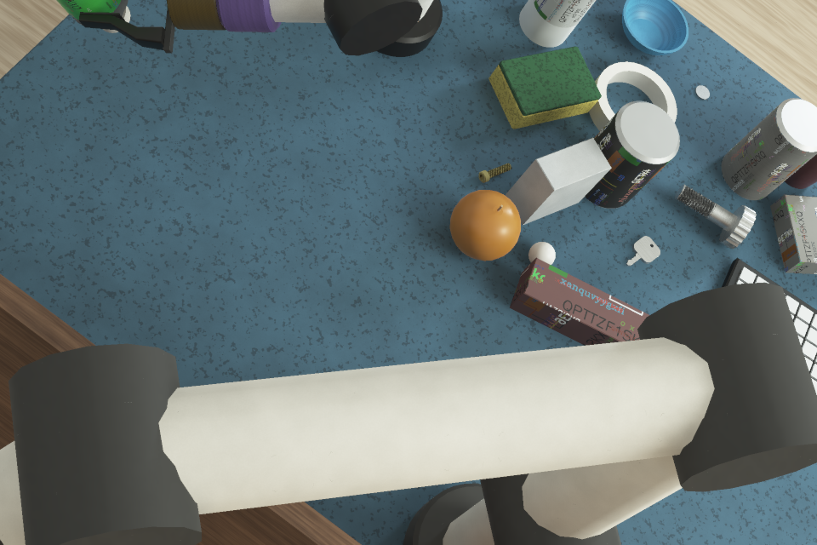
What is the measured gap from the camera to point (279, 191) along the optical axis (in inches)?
56.07

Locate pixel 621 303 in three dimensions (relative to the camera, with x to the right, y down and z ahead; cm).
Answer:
(21.7, 3.2, 145.9)

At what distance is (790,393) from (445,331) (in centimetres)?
57.3

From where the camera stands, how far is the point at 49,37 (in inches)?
55.47

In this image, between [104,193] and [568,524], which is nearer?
[568,524]

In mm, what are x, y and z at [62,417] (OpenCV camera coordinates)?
(-193, 81, 799)

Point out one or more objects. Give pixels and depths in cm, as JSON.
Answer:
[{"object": "sponge", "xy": [545, 87], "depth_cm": 154.7}, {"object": "bolt", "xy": [494, 172], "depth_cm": 150.9}]

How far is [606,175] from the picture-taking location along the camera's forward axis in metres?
1.500

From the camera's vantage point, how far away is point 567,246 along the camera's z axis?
151.3 cm

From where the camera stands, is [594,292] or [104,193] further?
[594,292]

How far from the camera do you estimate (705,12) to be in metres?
2.983

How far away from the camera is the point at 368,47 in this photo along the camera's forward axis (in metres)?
1.193

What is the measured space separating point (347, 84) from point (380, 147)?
0.079m

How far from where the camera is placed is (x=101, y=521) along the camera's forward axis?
0.776m

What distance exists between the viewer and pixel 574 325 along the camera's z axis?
4.737 ft

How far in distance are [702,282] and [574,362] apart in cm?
70.6

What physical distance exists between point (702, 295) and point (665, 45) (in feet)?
2.695

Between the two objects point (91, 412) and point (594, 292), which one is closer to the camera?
point (91, 412)
